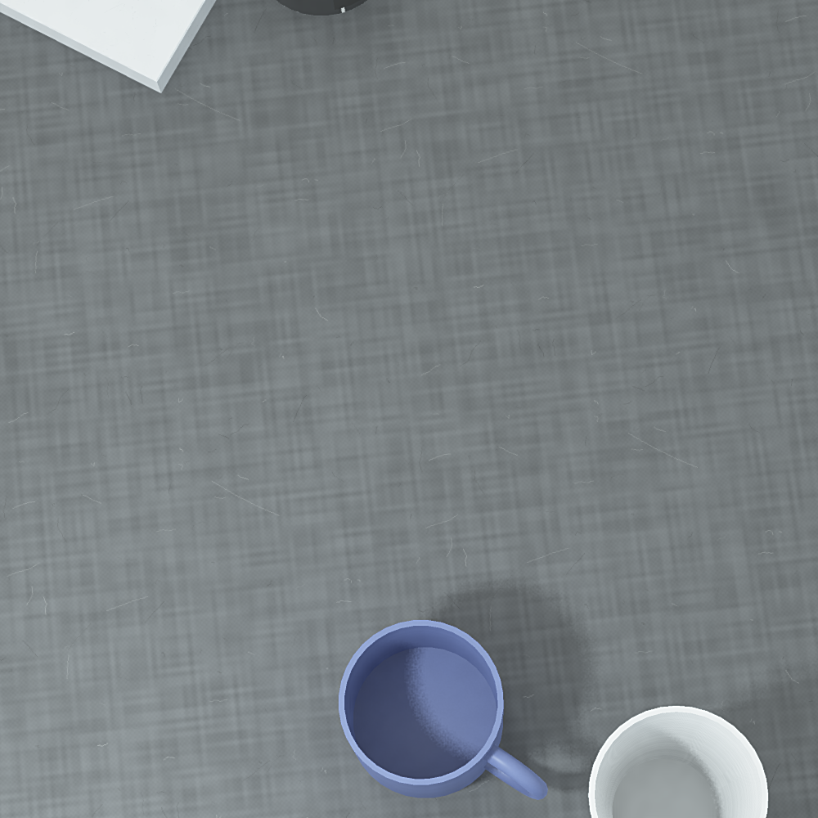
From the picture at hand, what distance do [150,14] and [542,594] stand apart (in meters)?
0.412

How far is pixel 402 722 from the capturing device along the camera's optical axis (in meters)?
1.388

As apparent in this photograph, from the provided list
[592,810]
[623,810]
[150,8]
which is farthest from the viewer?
[150,8]

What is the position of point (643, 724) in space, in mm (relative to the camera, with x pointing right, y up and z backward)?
(121, -162, -1289)

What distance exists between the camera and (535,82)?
1476 mm

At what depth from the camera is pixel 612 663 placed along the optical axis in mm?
1395

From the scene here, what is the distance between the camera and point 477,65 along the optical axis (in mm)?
1480

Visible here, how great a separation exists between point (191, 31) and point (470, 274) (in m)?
0.221

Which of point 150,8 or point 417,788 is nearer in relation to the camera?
point 417,788

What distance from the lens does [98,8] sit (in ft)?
4.838

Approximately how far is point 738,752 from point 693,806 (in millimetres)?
94

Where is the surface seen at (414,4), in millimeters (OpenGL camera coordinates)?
(3, 241, -1490)

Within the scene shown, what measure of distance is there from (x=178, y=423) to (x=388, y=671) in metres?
0.188

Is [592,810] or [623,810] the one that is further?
[623,810]

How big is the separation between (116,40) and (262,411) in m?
0.238

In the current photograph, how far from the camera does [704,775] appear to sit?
4.497 feet

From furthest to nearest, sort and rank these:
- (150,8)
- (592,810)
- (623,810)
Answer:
1. (150,8)
2. (623,810)
3. (592,810)

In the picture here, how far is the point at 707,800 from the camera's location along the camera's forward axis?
1.372 meters

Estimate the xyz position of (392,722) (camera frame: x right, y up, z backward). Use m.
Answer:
(-0.009, -0.174, -1.388)

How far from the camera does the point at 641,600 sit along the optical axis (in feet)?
4.602

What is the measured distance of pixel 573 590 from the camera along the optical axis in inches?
55.33

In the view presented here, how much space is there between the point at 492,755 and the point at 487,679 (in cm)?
7.6
